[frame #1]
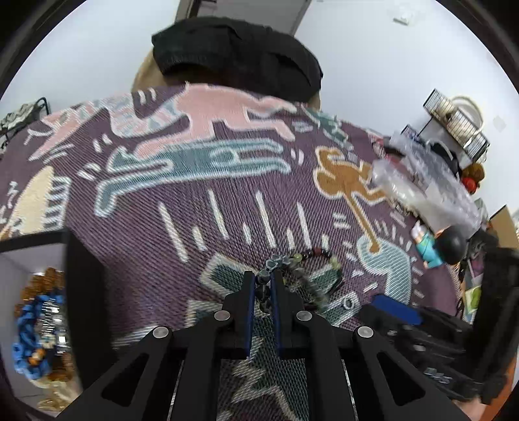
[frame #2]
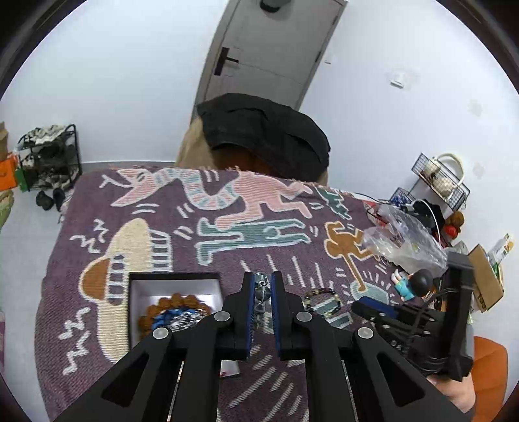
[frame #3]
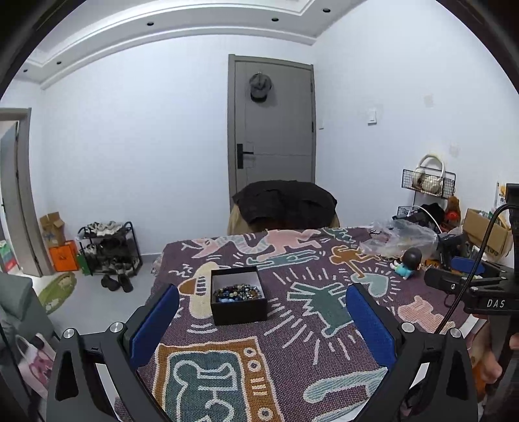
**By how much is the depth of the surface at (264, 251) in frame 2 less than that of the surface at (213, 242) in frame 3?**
0.329 meters

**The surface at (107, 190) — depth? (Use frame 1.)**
0.149 meters

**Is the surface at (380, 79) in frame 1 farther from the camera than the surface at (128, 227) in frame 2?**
yep

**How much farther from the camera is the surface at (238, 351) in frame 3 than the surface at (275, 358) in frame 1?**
0.160 meters

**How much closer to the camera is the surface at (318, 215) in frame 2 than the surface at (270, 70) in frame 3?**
1.049 meters

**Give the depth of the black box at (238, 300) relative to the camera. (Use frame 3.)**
0.367 meters

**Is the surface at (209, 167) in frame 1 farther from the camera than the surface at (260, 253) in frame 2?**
nope

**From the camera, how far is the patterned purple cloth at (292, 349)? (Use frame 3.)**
0.290 meters

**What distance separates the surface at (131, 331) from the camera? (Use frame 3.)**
0.064 meters

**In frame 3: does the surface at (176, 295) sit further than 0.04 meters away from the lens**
yep

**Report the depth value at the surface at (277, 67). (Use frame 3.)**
1.524 meters

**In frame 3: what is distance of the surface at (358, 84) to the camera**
1.082 meters

